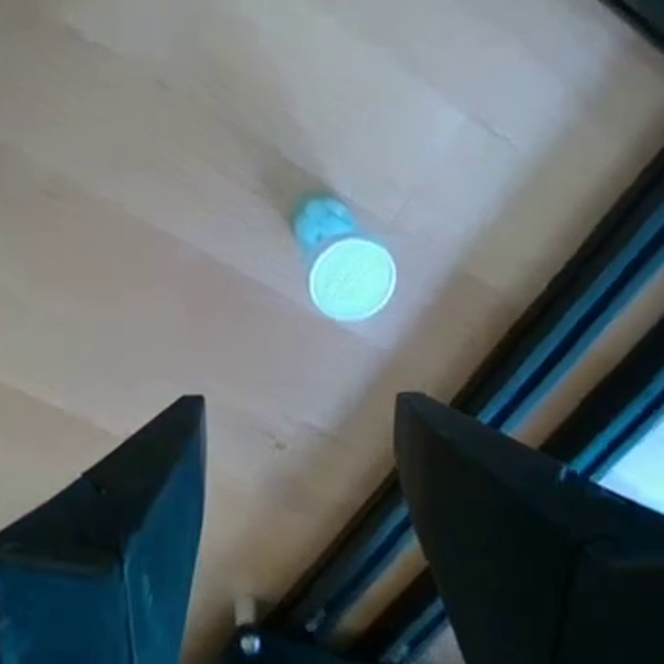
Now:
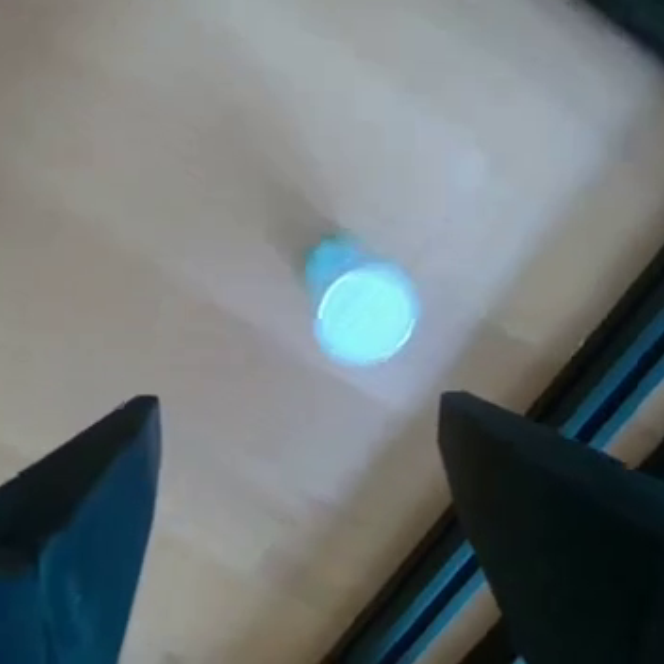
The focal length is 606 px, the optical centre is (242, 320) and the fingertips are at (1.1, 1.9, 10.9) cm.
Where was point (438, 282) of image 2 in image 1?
[418, 234]
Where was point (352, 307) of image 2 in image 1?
[340, 273]
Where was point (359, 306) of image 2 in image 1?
[346, 271]
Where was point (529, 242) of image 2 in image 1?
[501, 194]
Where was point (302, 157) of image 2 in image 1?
[292, 122]
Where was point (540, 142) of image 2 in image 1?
[514, 98]
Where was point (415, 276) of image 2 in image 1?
[397, 230]
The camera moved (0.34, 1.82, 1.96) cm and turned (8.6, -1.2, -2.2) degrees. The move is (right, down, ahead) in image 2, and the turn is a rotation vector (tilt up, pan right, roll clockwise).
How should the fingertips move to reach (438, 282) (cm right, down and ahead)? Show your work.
Same point in image 1: (418, 234)
Lens distortion: small
Corrected for the turn = (418, 234) rotated by (-8.6, 1.2, 2.2) degrees = (432, 332)
Shift in y = 332 − 282 = 50 px
Pixels from centre = 332 − 320 = 12 px
Depth = (focal length × move down − pixels from centre × move ahead) / shift = (606 × 1.82 − 12 × 1.96) / 50 = (1102.92 − 23.52) / 50 = 1079.4 / 50 = 21.6 cm
Right of the camera = (x − centre x) × depth / focal length = (438 − 242) × 21.6 / 606 = 7.0 cm
Down from the camera = (y − centre y) × depth / focal length = (282 − 320) × 21.6 / 606 = -1.4 cm
Offset = (right, down, depth) − fingertips = (7.0, -1.4, 21.6) − (1.1, 1.9, 10.9) = (5.9, -3.3, 10.7) cm
Would the fingertips close on that exact spot? no
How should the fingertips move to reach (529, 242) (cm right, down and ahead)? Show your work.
Same point in image 1: (501, 194)
Lens distortion: small
Corrected for the turn = (501, 194) rotated by (-8.6, 1.2, 2.2) degrees = (514, 296)
Shift in y = 296 − 242 = 54 px
Pixels from centre = 296 − 320 = -24 px
Depth = (focal length × move down − pixels from centre × move ahead) / shift = (606 × 1.82 − (-24) × 1.96) / 54 = (1102.92 − (-47.04)) / 54 = 1149.96 / 54 = 21.3 cm
Right of the camera = (x − centre x) × depth / focal length = (529 − 242) × 21.3 / 606 = 10.1 cm
Down from the camera = (y − centre y) × depth / focal length = (242 − 320) × 21.3 / 606 = -2.7 cm
Offset = (right, down, depth) − fingertips = (10.1, -2.7, 21.3) − (1.1, 1.9, 10.9) = (9.0, -4.6, 10.4) cm
Would the fingertips close on that exact spot? no
